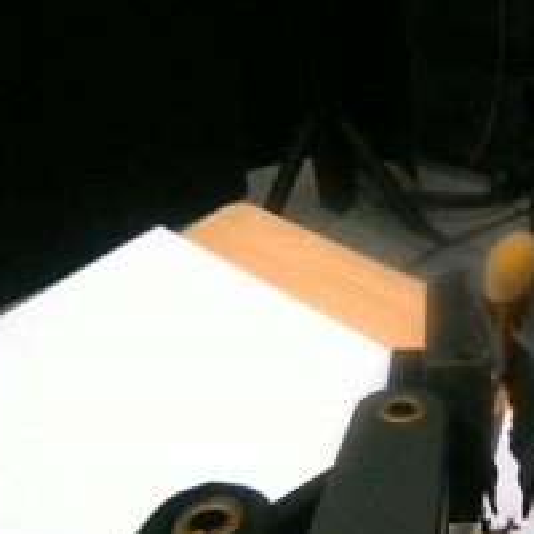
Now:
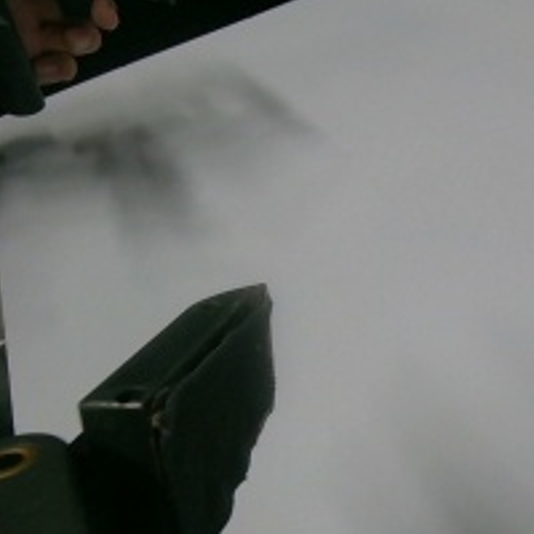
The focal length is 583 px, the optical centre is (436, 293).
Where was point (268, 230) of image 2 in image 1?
out of view
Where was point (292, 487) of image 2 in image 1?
out of view
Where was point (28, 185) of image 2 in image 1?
out of view
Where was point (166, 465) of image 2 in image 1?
on the gripper
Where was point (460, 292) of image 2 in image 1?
out of view
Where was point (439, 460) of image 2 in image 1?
out of view
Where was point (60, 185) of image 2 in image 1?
out of view
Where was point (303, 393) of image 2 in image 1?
out of view
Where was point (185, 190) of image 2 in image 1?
out of view
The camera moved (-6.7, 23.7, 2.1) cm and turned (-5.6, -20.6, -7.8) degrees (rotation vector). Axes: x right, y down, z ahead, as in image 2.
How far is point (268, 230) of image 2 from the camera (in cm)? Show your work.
Match in image 1: out of view, so can't triangulate
Depth ~ 30.5 cm
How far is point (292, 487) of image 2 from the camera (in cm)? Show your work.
Match in image 1: out of view, so can't triangulate
Depth ~ 19.9 cm
